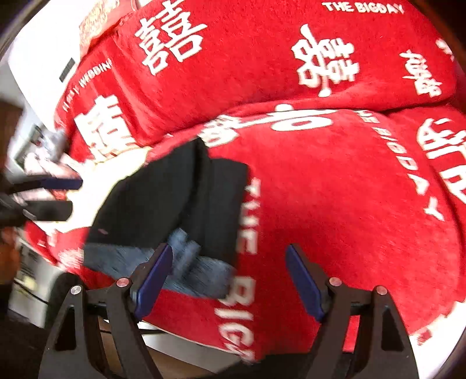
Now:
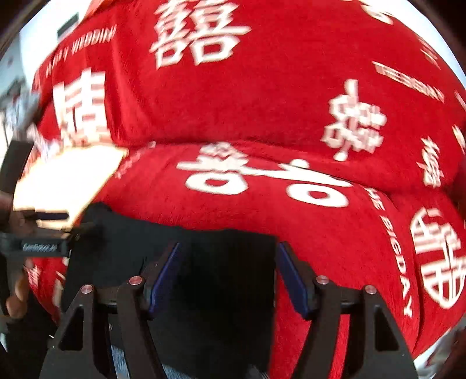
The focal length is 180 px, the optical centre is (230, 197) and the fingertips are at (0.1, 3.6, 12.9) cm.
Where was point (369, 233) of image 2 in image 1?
[362, 142]
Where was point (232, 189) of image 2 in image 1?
[226, 139]
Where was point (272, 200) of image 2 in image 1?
[257, 137]
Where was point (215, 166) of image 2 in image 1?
[215, 130]
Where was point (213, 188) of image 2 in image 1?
[212, 143]
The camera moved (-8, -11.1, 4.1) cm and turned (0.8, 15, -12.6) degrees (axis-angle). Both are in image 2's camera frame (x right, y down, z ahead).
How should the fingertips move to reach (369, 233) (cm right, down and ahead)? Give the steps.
Match in image 1: (362, 142)
Lens distortion: too large to triangulate
Estimated depth ≈ 23.9 cm
Right of the camera ≈ 24.3 cm
Down from the camera ≈ 6.4 cm
From the fingertips = (right, down, depth) - fingertips = (24.3, 6.4, 23.9) - (0.1, 3.6, 12.9) = (24.2, 2.8, 11.0) cm
Would the fingertips close on that exact spot? no
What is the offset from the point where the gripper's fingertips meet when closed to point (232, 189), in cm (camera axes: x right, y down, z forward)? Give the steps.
Match in image 1: (226, 139)
Lens distortion: small
Corrected for the turn = (226, 139) rotated by (-0.8, -15, 12.6) degrees = (191, 135)
Parallax in y = 135 - 189 = -54 px
Pixels from centre = 135 - 197 = -62 px
Depth = (focal length × move down - pixels from centre × move ahead) / parallax = (180 × (-11.1) - (-62) × 4.1) / (-54) = (-1998 - (-254.2)) / (-54) = -1743.8 / (-54) = 32.3 cm
Right of the camera = (x - centre x) × depth / focal length = (232 - 230) × 32.3 / 180 = 0.4 cm
Down from the camera = (y - centre y) × depth / focal length = (189 - 197) × 32.3 / 180 = -1.4 cm
From the fingertips = (right, down, depth) - fingertips = (0.4, -1.4, 32.3) - (0.1, 3.6, 12.9) = (0.3, -5.0, 19.4) cm
Would the fingertips close on that exact spot? no
